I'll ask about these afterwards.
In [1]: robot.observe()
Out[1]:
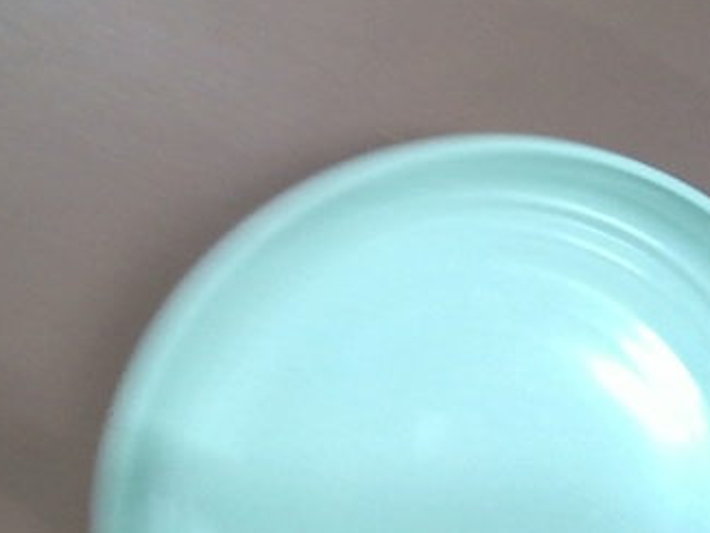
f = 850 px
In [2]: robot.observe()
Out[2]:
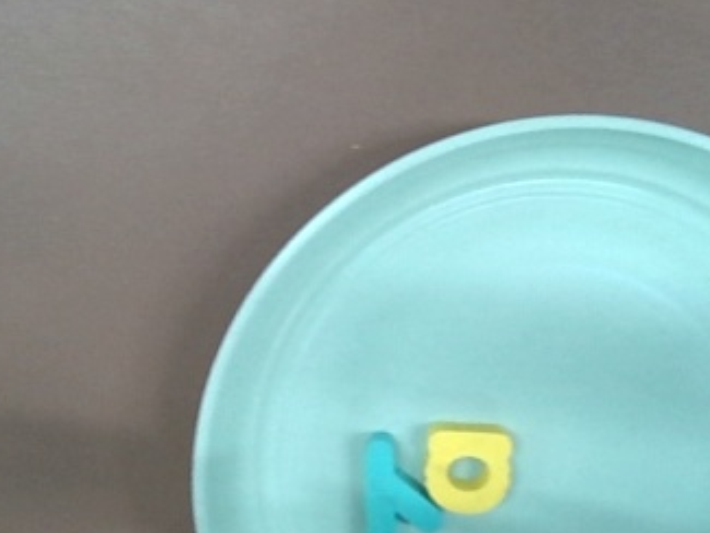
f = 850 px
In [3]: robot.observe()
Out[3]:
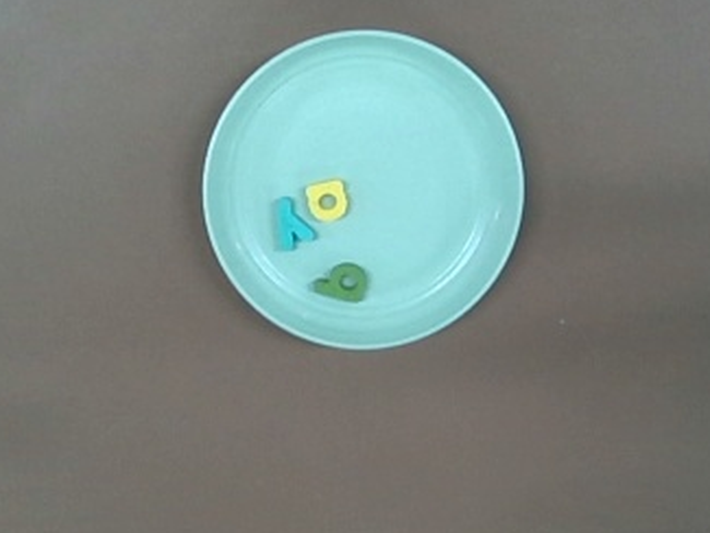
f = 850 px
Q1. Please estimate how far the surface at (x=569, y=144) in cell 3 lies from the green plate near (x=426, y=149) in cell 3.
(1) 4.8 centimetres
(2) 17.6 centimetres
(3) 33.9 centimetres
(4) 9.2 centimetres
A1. (4) 9.2 centimetres

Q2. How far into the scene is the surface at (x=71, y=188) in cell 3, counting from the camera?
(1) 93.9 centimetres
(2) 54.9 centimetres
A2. (2) 54.9 centimetres

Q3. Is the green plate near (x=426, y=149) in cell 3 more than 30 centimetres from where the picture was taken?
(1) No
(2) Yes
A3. (2) Yes

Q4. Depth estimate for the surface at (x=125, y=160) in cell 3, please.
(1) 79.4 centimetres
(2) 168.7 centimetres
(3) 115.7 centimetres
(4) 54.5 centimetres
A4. (4) 54.5 centimetres

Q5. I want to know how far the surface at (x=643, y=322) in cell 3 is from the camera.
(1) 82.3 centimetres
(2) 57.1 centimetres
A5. (2) 57.1 centimetres

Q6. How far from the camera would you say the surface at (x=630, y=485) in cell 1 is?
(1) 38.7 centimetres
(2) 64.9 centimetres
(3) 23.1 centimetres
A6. (3) 23.1 centimetres

